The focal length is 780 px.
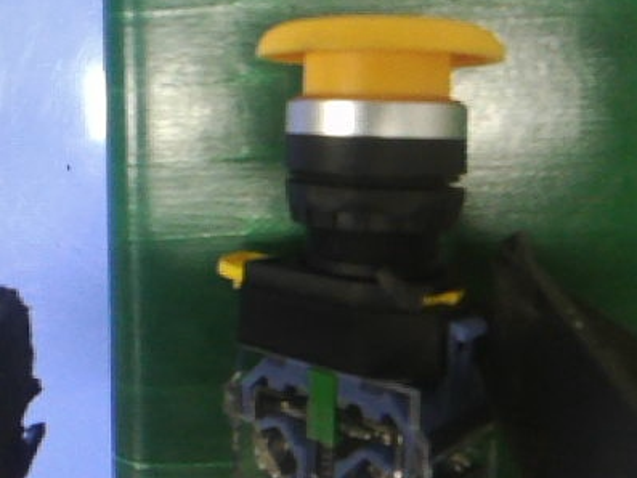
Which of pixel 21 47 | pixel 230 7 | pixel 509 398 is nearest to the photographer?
pixel 509 398

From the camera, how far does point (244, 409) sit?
13.9 cm

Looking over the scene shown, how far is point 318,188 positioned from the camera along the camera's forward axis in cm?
12.6

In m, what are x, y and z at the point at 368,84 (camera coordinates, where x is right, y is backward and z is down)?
(0.008, -0.123, -0.024)

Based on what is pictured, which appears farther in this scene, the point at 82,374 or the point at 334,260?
the point at 82,374

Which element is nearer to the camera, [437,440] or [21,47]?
[437,440]

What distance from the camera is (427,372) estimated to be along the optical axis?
12.2 cm

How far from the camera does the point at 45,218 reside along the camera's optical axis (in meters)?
0.22

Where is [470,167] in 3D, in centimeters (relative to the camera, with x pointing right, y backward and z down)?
(2.8, -14.8, -1.3)

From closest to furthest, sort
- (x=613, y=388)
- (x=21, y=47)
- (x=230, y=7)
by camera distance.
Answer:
(x=613, y=388) < (x=230, y=7) < (x=21, y=47)

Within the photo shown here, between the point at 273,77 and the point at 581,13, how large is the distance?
5.7 centimetres

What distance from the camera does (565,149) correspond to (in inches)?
5.79

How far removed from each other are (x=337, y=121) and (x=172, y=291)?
0.05 meters

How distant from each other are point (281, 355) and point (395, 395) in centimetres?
1.9

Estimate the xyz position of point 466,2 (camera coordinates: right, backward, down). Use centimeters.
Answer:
(2.7, -14.3, -4.3)

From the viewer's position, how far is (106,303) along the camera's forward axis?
22.6 centimetres

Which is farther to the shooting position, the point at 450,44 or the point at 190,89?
the point at 190,89

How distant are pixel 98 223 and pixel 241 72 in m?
0.09

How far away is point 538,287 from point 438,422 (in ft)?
0.10

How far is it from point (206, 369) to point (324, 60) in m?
0.07

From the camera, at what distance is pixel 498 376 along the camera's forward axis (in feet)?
0.41

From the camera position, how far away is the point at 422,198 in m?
0.12

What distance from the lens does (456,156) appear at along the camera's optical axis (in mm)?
127
